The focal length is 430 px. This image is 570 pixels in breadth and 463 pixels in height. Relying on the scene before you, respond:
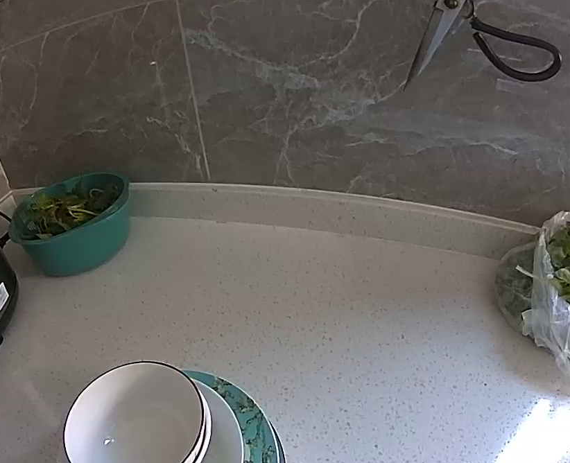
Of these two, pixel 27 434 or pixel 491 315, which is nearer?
pixel 27 434

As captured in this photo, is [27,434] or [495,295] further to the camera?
[495,295]

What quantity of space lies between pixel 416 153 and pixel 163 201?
1.235 feet

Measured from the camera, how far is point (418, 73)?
1.465 feet

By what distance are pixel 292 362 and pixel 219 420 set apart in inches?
5.88

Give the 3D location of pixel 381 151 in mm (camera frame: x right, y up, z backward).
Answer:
(119, 104, -522)

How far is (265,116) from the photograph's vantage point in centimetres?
53.3

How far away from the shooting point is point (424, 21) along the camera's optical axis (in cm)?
41.2

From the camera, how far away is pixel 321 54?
46.6 cm

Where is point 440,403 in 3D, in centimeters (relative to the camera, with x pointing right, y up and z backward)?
(15.7, -16.1, -37.4)

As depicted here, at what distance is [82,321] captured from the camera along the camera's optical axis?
50.0 cm

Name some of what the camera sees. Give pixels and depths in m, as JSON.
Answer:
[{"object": "teal floral plate", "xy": [261, 441], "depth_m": 0.308}]

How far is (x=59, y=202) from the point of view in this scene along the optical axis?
593 mm

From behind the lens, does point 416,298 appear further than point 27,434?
Yes

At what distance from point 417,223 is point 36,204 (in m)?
0.564

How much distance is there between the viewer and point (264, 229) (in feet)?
2.035

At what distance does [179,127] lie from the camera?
0.573m

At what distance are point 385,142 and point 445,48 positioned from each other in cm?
14.4
